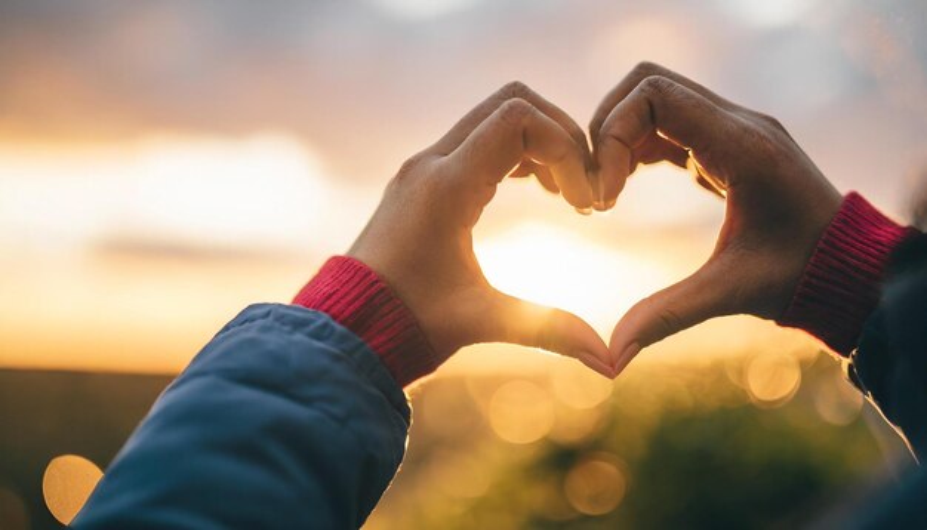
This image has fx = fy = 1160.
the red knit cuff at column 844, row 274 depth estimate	0.575 m
